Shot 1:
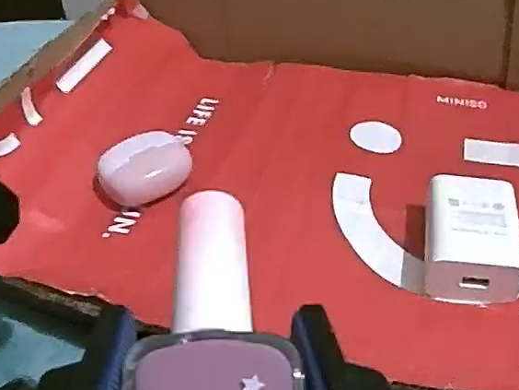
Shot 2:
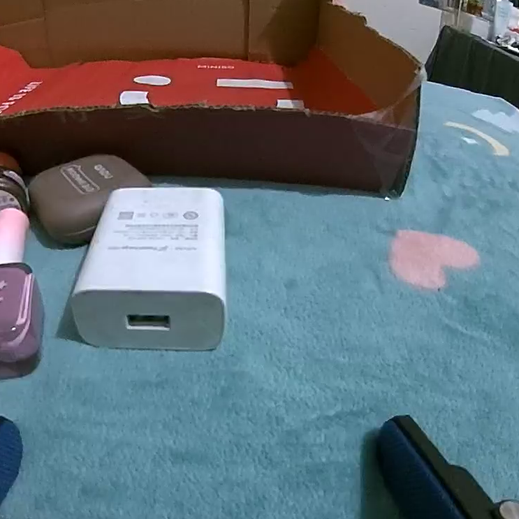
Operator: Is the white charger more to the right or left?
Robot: left
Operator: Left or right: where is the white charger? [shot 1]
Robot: right
